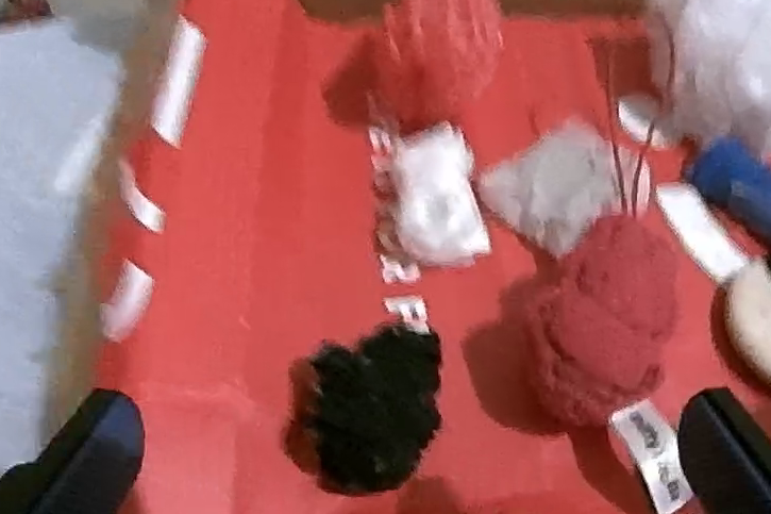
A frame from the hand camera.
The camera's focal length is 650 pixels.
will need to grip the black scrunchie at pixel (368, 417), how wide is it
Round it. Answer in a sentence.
The width of the black scrunchie at pixel (368, 417) is 3 centimeters.
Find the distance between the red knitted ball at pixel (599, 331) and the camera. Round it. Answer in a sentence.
From the viewpoint of this photo, the red knitted ball at pixel (599, 331) is 17 centimeters away.
